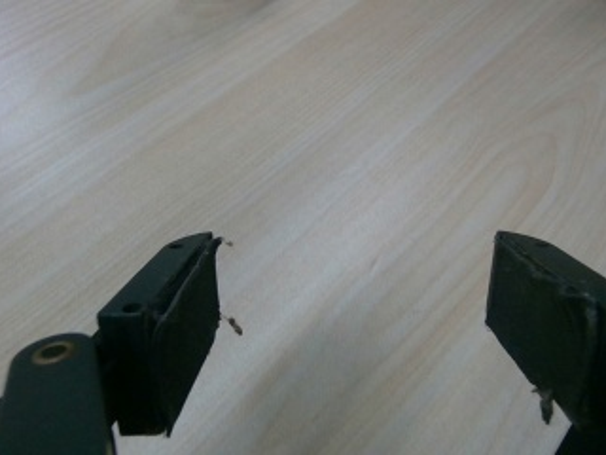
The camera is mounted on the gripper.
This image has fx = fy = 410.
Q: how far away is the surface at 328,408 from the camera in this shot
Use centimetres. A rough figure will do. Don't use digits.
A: Thirteen centimetres
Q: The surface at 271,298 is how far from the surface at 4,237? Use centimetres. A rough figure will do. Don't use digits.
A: Eleven centimetres
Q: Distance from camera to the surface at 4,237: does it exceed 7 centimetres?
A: Yes
